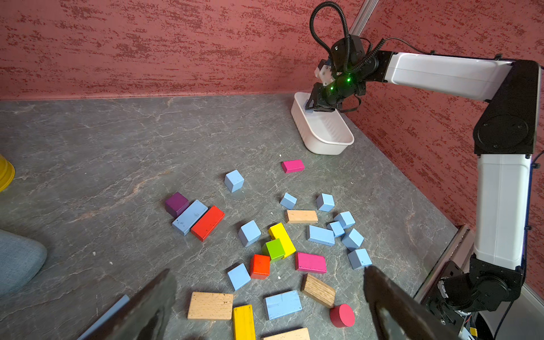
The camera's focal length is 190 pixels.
### In a list sorted by increasing x-coordinate, would an object exactly at the image centre come after or before the purple block at (176, 203)?
After

### Looking through the back of a transparency of this image, is the purple block at (176, 203) on the left or right of the long blue block at (320, 235)?
Right

### Were the wrist camera rolled upside down about its lens axis, would the long blue block at (320, 235) show up to the left or right of the red block at (212, 217)?
Left

### With the camera's leftward direction counted as positive, is the sideways correction the gripper needs to line up with the red block at (212, 217) positive or negative?
Positive

